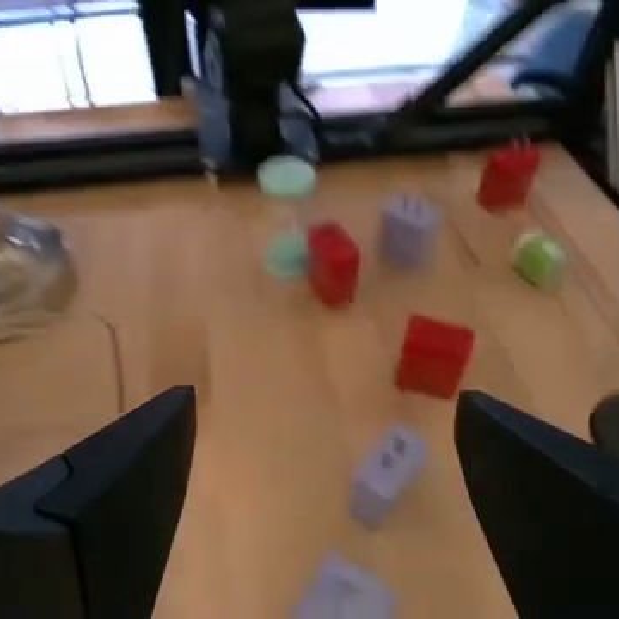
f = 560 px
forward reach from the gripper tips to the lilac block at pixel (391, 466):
0.18 m
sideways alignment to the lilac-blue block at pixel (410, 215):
0.11 m to the right
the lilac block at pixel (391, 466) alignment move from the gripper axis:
0.06 m to the right, 0.14 m down
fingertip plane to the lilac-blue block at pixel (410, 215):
0.38 m
